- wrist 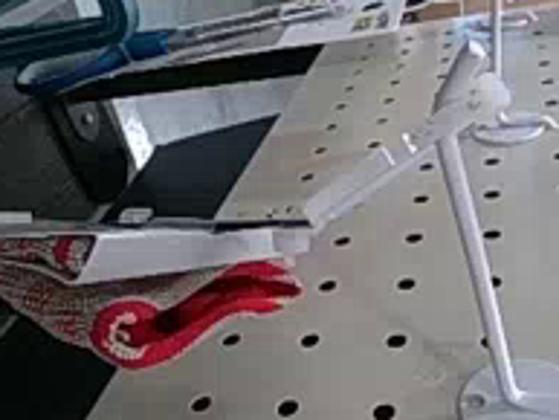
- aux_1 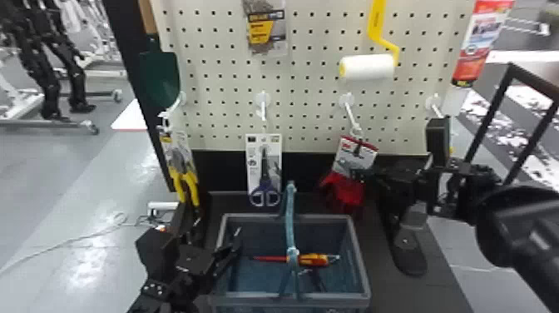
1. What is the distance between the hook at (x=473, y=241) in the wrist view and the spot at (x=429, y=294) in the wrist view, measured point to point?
The real-world distance between the hook at (x=473, y=241) in the wrist view and the spot at (x=429, y=294) in the wrist view is approximately 0.08 metres.
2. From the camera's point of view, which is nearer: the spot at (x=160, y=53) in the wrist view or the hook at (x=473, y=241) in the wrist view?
Checking the spot at (x=160, y=53) in the wrist view against the hook at (x=473, y=241) in the wrist view, the one with less depth is the hook at (x=473, y=241) in the wrist view.
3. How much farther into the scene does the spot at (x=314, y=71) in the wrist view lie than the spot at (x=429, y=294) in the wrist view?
Taking the spot at (x=429, y=294) in the wrist view as the reference, the spot at (x=314, y=71) in the wrist view is farther away by 0.24 metres.
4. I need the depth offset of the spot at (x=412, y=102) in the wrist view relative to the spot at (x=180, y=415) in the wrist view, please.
Seen from the camera, the spot at (x=412, y=102) in the wrist view lies further off than the spot at (x=180, y=415) in the wrist view by about 0.17 metres.
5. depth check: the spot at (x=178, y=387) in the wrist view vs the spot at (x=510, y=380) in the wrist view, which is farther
Seen from the camera, of the spot at (x=178, y=387) in the wrist view and the spot at (x=510, y=380) in the wrist view the further one is the spot at (x=178, y=387) in the wrist view.
